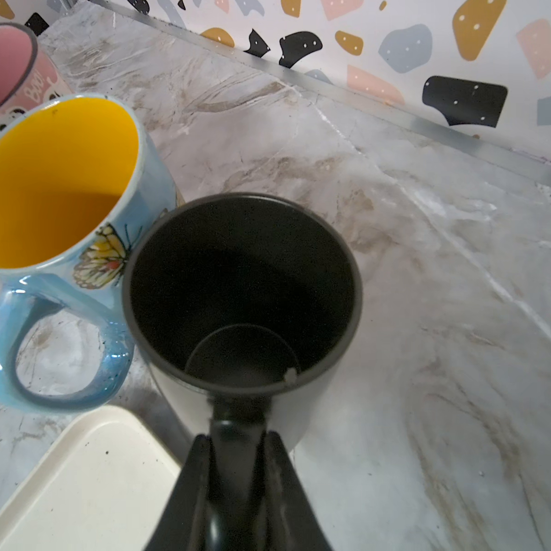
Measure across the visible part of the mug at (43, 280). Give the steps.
True size ≈ 12.8 cm
Endpoints: (5, 403), (101, 94)
Size in pixels = sqrt((101 - 5)^2 + (403 - 94)^2) = 324 px
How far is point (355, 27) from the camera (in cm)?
25.0
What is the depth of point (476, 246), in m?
0.196
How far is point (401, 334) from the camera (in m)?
0.185
